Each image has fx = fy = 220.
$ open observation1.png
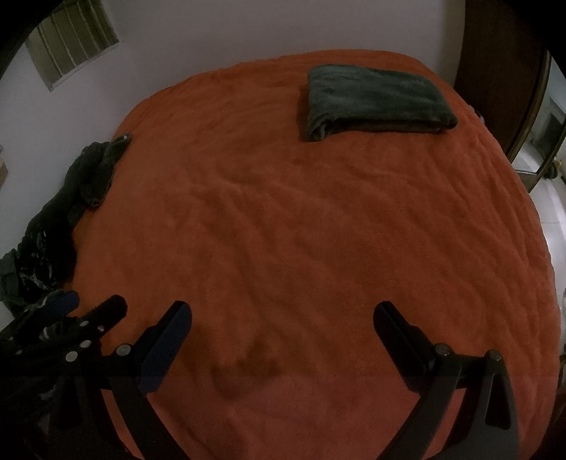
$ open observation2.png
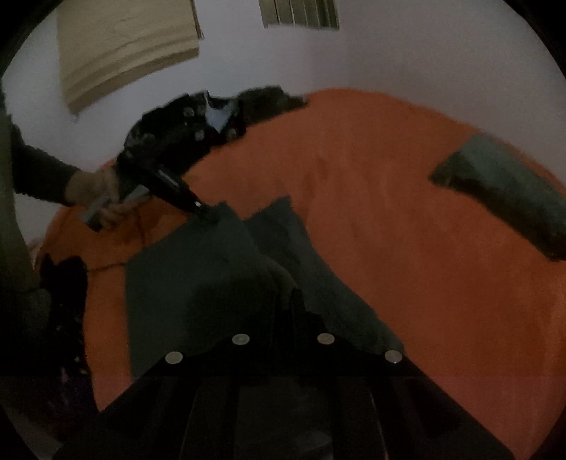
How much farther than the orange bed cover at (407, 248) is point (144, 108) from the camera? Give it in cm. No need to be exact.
42
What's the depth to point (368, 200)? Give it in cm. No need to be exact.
34
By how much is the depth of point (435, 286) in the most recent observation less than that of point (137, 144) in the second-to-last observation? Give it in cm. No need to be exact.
31
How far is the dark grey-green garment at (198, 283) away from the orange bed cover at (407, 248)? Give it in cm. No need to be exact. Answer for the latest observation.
27
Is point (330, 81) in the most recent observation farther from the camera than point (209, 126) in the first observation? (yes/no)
yes
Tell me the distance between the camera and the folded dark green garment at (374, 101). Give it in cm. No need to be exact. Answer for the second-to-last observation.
35
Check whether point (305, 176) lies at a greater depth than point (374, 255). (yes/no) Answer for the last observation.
yes
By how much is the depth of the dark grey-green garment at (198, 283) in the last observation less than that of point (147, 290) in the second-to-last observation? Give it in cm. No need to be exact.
6
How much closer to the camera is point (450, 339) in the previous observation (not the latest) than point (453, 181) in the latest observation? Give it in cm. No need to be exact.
11
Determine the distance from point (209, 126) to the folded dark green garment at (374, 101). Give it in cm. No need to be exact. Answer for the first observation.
39
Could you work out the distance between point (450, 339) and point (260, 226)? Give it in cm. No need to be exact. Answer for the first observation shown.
32
